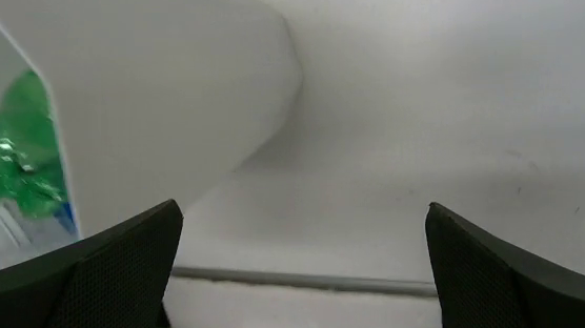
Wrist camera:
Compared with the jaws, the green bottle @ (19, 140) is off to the left.
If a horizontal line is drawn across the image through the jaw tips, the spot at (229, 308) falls below it.
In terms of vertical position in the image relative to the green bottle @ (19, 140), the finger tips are further down.
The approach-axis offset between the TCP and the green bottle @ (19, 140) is 6.8 cm.
